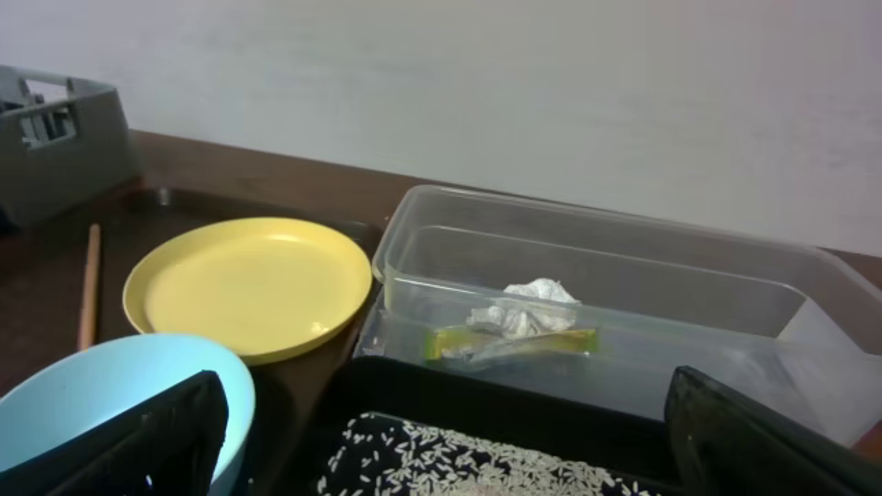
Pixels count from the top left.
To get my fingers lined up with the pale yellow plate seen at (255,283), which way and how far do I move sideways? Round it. left: 16 cm
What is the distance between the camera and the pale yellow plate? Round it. around 38 cm
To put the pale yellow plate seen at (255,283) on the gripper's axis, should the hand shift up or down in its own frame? down
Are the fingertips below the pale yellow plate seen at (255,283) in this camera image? yes
